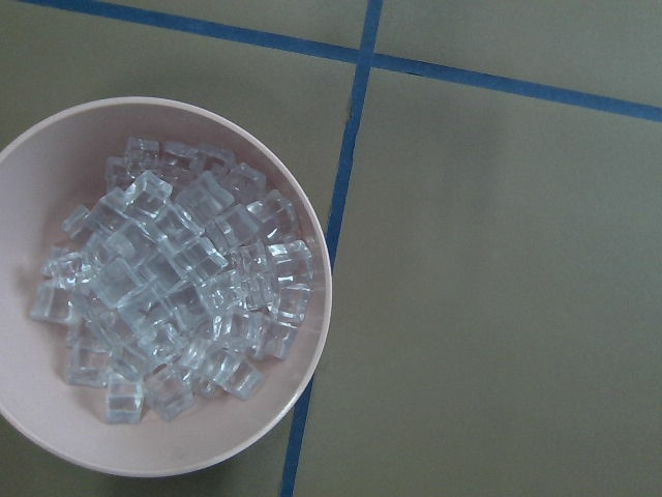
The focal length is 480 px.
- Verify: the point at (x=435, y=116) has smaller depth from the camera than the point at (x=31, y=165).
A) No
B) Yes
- A
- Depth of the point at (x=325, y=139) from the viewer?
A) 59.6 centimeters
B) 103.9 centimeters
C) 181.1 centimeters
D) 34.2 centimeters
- D
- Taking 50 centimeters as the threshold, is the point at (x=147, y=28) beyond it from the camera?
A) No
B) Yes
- A
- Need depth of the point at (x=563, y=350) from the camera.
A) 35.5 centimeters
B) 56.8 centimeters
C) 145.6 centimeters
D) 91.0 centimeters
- A
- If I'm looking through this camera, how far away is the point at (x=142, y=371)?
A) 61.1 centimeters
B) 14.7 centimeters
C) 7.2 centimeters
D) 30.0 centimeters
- D
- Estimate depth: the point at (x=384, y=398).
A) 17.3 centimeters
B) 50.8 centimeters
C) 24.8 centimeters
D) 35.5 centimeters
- D
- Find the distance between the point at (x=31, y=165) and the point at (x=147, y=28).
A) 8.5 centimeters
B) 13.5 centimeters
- B
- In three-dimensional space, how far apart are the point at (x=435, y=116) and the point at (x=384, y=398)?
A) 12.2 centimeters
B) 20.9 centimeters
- B
